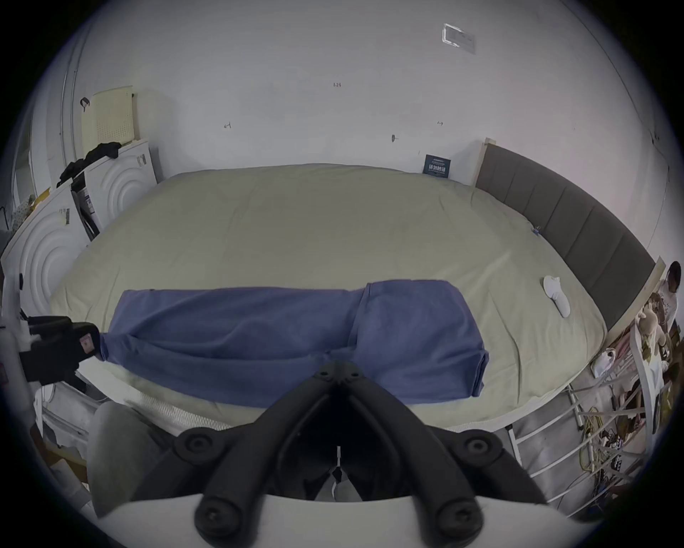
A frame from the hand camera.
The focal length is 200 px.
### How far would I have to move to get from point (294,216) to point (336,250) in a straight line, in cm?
Roughly 17.8 centimetres

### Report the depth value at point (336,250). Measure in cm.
Roughly 41.4 centimetres

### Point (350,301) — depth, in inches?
Roughly 11.4 inches

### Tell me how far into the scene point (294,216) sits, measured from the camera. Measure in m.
Roughly 0.507 metres

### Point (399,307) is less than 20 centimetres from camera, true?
No

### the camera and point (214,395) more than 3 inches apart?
Yes

